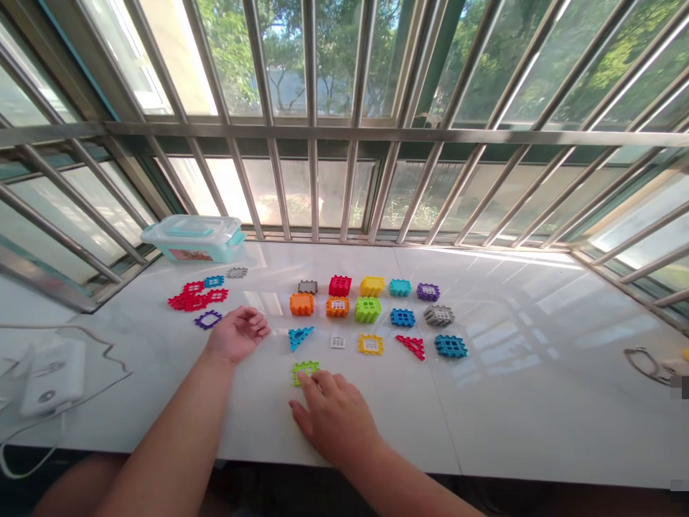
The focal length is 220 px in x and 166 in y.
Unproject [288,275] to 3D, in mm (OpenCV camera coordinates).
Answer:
(-162, 65, 626)

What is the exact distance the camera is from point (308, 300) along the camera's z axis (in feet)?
1.692

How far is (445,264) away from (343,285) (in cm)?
53.1

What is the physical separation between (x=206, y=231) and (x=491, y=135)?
30.51 inches

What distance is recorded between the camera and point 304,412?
33.8 cm

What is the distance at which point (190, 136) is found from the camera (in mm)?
514

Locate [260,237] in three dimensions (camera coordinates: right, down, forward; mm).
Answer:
(-305, -101, 779)

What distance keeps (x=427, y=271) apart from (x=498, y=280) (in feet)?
1.082

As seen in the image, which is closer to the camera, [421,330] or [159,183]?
[421,330]

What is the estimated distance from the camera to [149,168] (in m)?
0.627

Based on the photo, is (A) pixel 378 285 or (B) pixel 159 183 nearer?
(A) pixel 378 285

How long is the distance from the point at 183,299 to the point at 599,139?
107.5 cm

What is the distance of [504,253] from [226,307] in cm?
96.2

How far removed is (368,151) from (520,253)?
728mm

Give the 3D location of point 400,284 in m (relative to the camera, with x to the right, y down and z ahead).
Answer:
(0.144, 0.091, 0.595)

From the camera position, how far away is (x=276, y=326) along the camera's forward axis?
49.2cm

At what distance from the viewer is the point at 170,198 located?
0.715 m

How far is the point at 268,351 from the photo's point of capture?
0.440 meters

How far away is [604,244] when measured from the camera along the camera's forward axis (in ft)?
2.662

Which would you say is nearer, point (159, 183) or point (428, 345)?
point (428, 345)

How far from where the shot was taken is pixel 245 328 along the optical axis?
1.477 feet
